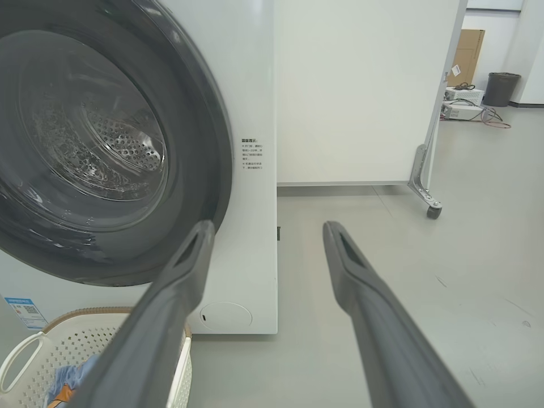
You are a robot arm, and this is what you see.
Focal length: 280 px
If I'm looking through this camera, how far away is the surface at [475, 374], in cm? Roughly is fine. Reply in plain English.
Along the camera's viewing axis, the surface at [475, 374] is 54 cm out.
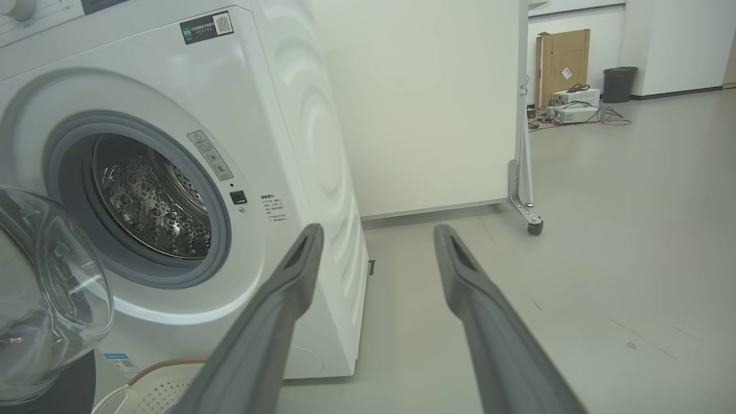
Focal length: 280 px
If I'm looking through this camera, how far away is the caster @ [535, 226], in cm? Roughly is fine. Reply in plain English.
Along the camera's viewing axis, the caster @ [535, 226] is 94 cm out.
